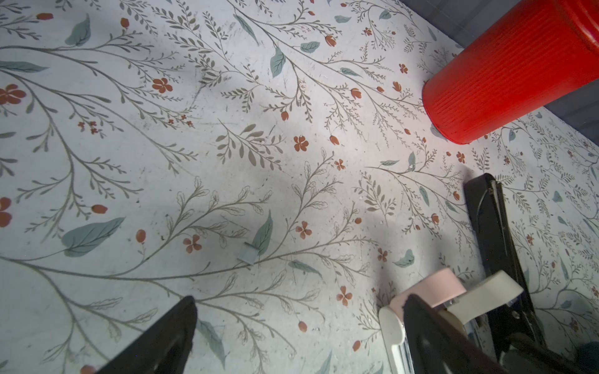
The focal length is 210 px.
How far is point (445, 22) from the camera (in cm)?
40.3
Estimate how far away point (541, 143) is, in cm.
38.3
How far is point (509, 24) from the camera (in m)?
0.21
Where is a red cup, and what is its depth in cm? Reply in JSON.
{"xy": [533, 59], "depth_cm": 19.8}
